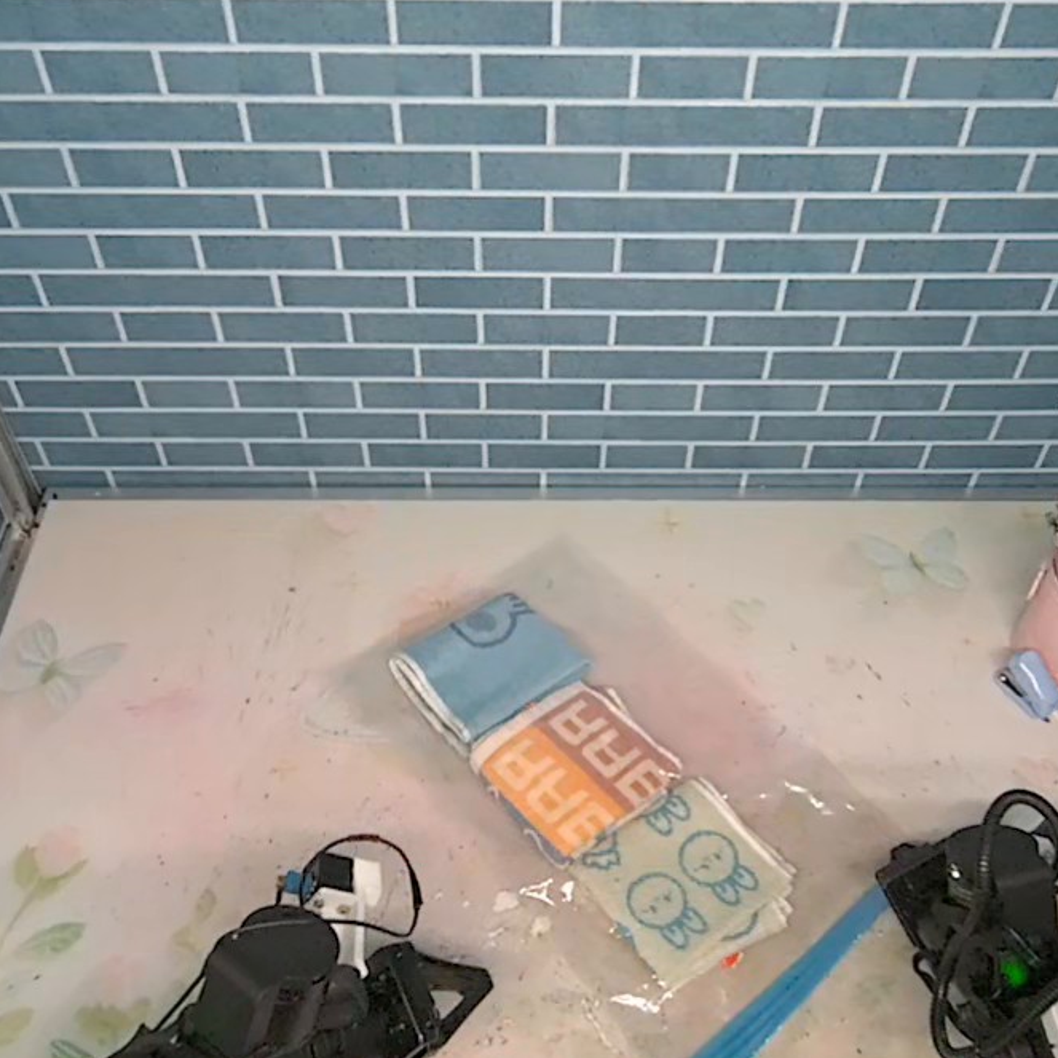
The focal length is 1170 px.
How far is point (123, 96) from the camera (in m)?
0.940
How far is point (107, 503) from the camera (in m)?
1.270
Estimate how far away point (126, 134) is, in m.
0.960
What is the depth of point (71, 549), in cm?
121.1
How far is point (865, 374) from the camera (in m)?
1.153
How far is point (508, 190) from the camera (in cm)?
99.7
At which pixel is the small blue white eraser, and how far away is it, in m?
(1026, 677), 1.051 m
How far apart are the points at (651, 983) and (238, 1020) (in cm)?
36.1
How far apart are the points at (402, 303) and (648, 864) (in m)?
0.553
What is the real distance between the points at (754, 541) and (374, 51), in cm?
59.1
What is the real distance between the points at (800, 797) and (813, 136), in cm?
55.1
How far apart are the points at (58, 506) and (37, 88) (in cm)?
44.9
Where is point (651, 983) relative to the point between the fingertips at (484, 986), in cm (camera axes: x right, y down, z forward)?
12.2, 2.1, 7.0
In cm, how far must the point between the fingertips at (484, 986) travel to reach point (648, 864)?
19.2
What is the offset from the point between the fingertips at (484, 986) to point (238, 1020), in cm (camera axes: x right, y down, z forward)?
-12.1, -4.4, -18.9
